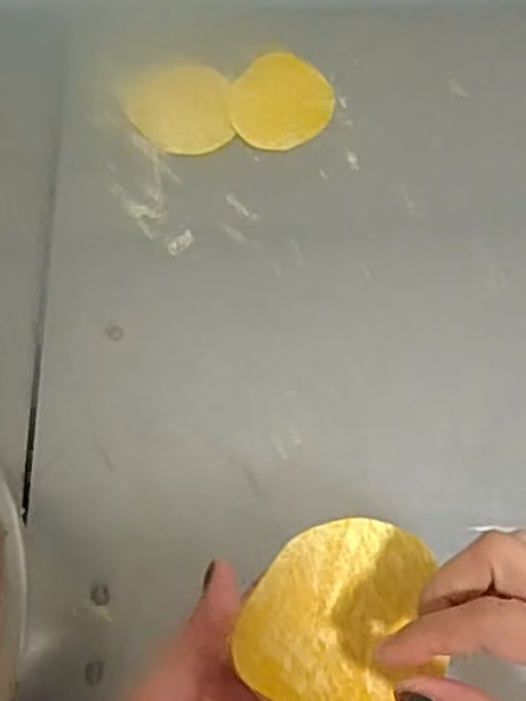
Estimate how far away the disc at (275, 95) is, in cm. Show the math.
Opposite edges: (228, 101), (336, 101)
Physical size ~ 8.3 cm
Apparent size = 336 - 228 = 108 px
Focal length ~ 780 px
Distance = focal length * physical size / apparent size = 780 * 8.3 / 108 = 59.9 cm
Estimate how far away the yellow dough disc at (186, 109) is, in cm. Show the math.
Opposite edges: (123, 107), (230, 107)
Physical size ~ 8.3 cm
Apparent size = 230 - 123 = 107 px
Distance = focal length * physical size / apparent size = 780 * 8.3 / 107 = 60.5 cm
